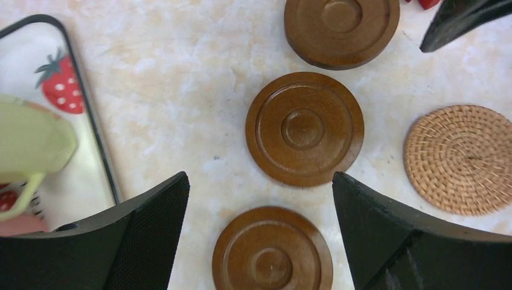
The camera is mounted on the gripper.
If the yellow-green cup at 38,138 were pushed farther away from the gripper in the camera view, which side of the gripper would it end up on, left or right?
A: left B: right
A: left
Splitting the image down the middle and listing items per half, on which half's list, right or left, does the handle at 22,202 not appear?
A: right B: left
A: right
Were the yellow-green cup at 38,138 dragged directly toward the gripper, would it drift right or left in this view?
A: left B: right
B: right
Suppose the wrist-camera picture is spun 180 degrees. Of the yellow-green cup at 38,138 or the handle at 22,202, which ends up closer to the image's bottom?
A: the handle B: the yellow-green cup
B: the yellow-green cup
